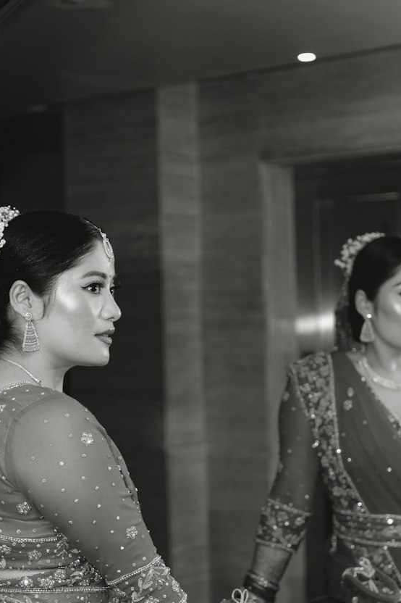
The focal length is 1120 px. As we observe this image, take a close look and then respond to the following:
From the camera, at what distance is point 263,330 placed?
7.69 feet

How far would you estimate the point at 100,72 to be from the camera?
2513 mm

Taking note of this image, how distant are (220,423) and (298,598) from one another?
405 mm

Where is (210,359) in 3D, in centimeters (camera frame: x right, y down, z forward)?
(2, 12, 242)

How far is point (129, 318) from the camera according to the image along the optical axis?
248cm

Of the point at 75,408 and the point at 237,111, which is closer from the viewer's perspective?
the point at 75,408

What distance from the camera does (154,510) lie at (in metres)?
2.43

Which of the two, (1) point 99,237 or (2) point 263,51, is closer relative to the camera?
(1) point 99,237

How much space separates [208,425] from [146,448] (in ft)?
0.50

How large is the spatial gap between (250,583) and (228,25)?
116cm

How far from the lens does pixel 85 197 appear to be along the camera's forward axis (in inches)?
98.3

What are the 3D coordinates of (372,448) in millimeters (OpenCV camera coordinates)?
(353, 301, 2291)

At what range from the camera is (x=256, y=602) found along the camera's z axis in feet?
6.38

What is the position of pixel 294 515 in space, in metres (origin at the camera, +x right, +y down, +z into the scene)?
(0.20, 0.45, 2.32)

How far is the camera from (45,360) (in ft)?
6.32

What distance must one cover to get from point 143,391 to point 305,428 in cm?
37

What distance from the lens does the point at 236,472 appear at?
238cm

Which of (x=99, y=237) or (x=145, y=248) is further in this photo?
(x=145, y=248)

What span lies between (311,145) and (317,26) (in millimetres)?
230

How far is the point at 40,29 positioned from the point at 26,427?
1.14 m

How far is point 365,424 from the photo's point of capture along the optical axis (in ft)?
7.59
